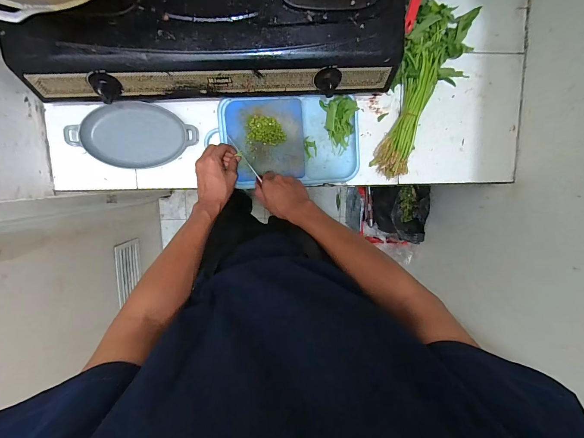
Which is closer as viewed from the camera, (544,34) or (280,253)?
(280,253)

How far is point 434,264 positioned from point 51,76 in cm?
121.4

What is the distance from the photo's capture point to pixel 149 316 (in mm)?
351

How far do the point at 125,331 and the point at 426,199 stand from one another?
38.23 inches

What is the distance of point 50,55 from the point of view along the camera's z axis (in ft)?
1.664

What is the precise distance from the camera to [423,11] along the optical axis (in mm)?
590

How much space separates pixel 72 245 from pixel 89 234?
0.073 metres

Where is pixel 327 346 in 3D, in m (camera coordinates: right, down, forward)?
(0.039, 0.137, 0.310)

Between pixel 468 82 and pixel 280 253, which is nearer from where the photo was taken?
pixel 280 253

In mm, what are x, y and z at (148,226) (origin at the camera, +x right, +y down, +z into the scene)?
(-626, 33, 1282)

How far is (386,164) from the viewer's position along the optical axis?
2.124 ft

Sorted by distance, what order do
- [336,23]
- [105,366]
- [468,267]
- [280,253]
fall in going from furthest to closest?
1. [468,267]
2. [336,23]
3. [280,253]
4. [105,366]

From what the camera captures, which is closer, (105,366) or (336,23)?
(105,366)

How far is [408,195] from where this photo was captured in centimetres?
108.0

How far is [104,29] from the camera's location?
0.499 meters

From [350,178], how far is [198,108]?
1.239ft

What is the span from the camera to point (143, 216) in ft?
4.006

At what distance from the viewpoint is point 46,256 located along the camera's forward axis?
0.743 m

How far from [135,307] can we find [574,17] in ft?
3.025

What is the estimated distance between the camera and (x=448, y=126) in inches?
26.84

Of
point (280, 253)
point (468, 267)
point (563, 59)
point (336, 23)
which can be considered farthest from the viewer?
point (468, 267)

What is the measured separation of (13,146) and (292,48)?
545 mm

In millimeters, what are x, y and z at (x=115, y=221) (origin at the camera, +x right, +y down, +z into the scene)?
(-615, 8, 1021)
